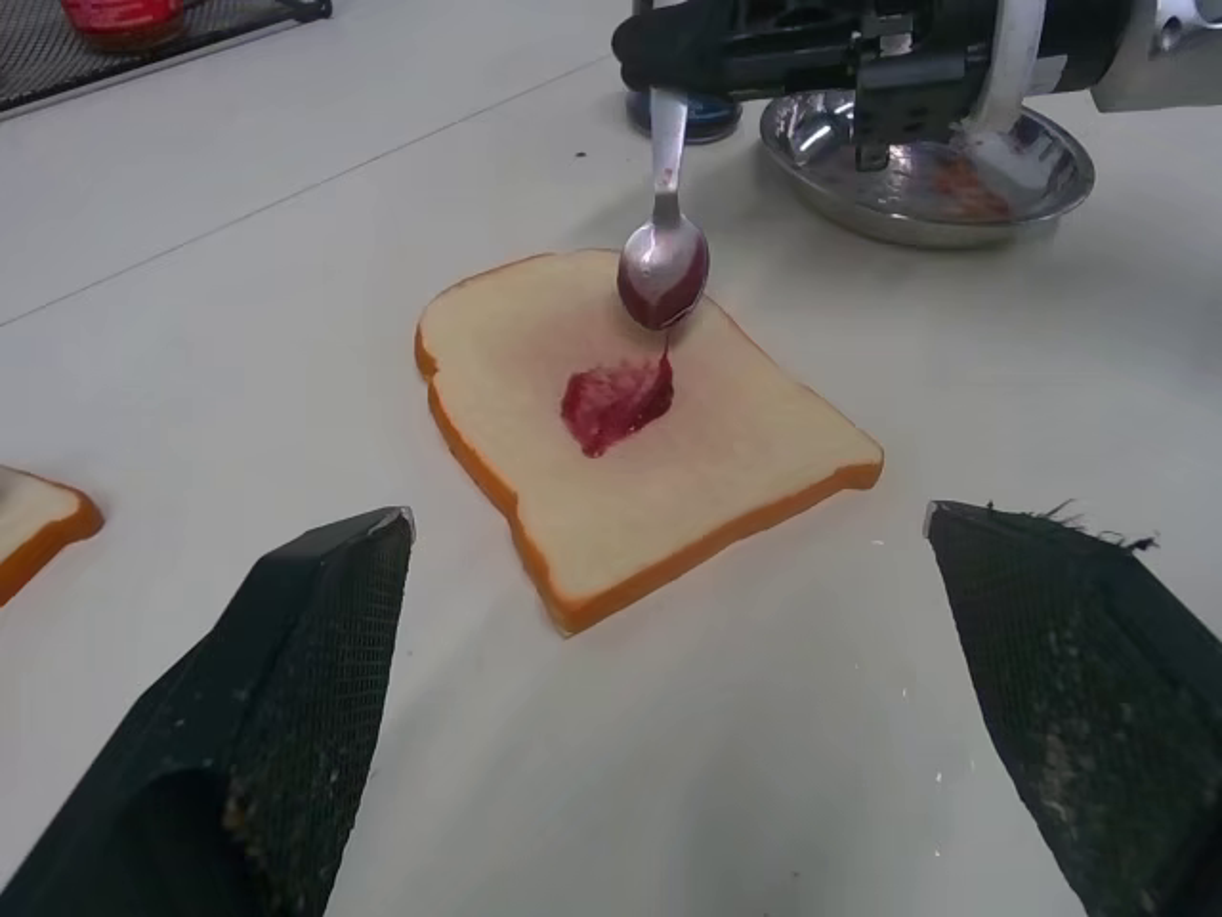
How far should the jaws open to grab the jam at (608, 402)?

3.6 cm.

